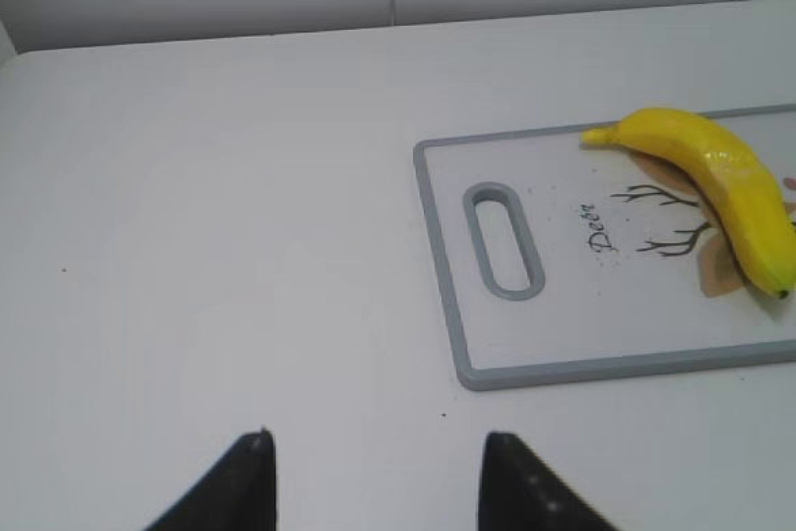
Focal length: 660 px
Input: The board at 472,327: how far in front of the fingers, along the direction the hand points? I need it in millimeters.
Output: 279 mm
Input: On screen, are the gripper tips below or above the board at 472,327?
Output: below
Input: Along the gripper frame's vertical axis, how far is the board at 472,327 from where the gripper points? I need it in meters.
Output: 0.083 m down
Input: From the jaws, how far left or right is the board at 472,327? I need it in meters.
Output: 0.062 m to the right
